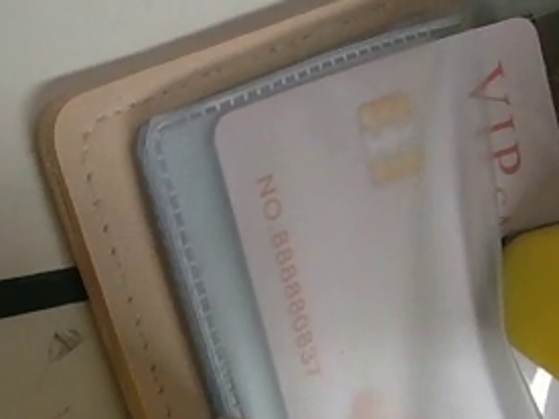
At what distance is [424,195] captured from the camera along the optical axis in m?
0.111

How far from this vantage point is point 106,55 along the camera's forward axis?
0.290 feet

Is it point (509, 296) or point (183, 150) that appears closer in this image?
point (183, 150)

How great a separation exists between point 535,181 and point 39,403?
0.257ft

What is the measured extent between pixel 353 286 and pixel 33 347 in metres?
0.042

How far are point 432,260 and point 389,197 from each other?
0.039 ft

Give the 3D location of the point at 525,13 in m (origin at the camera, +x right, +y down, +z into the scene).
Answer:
(0.038, -0.030, 0.124)

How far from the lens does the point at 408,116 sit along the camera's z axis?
10.8cm

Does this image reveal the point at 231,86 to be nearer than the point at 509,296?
Yes

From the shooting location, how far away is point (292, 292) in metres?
0.100

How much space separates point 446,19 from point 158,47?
0.047 metres

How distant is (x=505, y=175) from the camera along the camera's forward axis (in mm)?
119

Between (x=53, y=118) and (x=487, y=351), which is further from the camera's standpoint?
(x=487, y=351)

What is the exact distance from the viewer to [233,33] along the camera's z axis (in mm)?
102

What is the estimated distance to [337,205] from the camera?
103 millimetres

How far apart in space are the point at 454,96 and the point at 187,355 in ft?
0.168

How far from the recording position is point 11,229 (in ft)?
0.267

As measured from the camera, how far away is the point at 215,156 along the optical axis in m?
0.093

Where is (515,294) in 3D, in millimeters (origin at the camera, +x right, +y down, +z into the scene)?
(35, 12, 121)

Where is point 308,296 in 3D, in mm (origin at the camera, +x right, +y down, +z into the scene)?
(4, 11, 101)

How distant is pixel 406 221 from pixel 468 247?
0.50 inches
